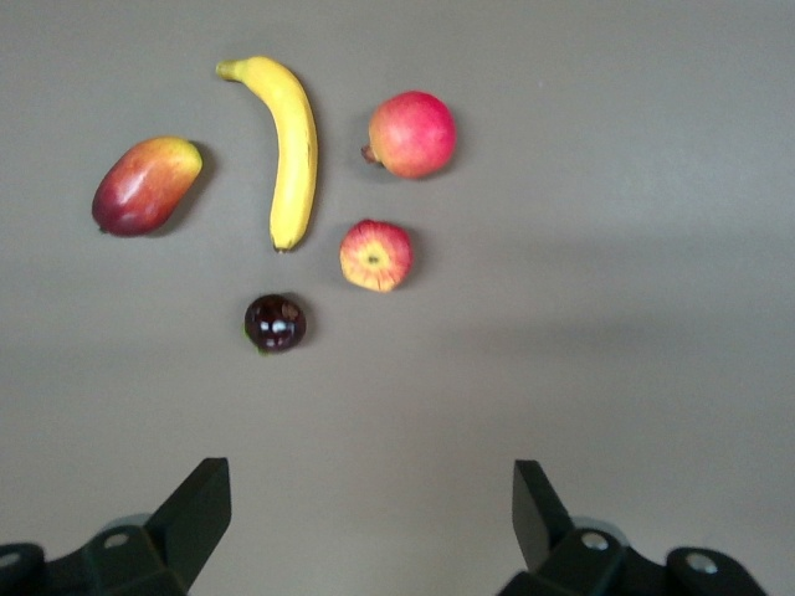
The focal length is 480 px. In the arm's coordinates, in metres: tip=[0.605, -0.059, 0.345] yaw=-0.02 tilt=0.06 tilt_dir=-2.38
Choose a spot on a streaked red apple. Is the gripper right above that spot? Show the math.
Streaked red apple: pixel (377, 256)
Going straight down, the gripper lands at: (406, 318)
Gap right in the image ~ -0.022 m
Gap up in the image ~ 0.069 m
Image right, in the arm's axes = (cos(yaw), sin(yaw)) = (cos(-0.02), sin(-0.02)) = (1.000, -0.020)
Image up, in the arm's axes = (-sin(yaw), cos(yaw)) = (0.020, 1.000)
Move = gap right * image right + gap up * image up = -0.022 * (1.000, -0.020) + 0.069 * (0.020, 1.000) = (-0.021, 0.069) m
New position = tip + move = (0.605, -0.059) + (-0.021, 0.069) = (0.584, 0.010) m
Distance to move = sqrt((-0.021)**2 + 0.069**2) = 0.072 m
Lined up (within 0.02 m)? 0.072 >= 0.02, so no
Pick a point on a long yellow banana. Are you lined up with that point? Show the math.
Long yellow banana: pixel (292, 149)
Going straight down, the gripper lands at: (406, 318)
Gap right in the image ~ -0.101 m
Gap up in the image ~ 0.169 m
Image right, in the arm's axes = (cos(yaw), sin(yaw)) = (cos(-0.02), sin(-0.02)) = (1.000, -0.020)
Image up, in the arm's axes = (-sin(yaw), cos(yaw)) = (0.020, 1.000)
Move = gap right * image right + gap up * image up = -0.101 * (1.000, -0.020) + 0.169 * (0.020, 1.000) = (-0.098, 0.171) m
New position = tip + move = (0.605, -0.059) + (-0.098, 0.171) = (0.507, 0.112) m
Distance to move = sqrt((-0.098)**2 + 0.171**2) = 0.197 m
Lined up (within 0.02 m)? 0.197 >= 0.02, so no
